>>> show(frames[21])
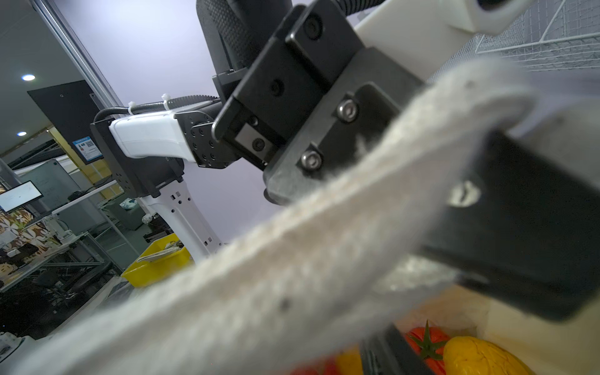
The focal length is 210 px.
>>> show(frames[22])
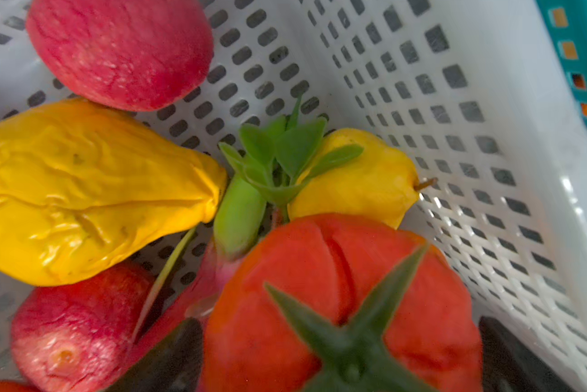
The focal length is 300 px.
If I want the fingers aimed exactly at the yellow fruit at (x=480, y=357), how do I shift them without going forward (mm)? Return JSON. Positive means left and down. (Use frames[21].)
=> {"left_mm": -178, "down_mm": 153}
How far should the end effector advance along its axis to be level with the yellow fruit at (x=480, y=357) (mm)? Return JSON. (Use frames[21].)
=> {"estimate_mm": 49}
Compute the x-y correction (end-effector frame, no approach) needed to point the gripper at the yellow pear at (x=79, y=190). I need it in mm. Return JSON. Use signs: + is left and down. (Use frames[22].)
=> {"left_mm": 88, "down_mm": -32}
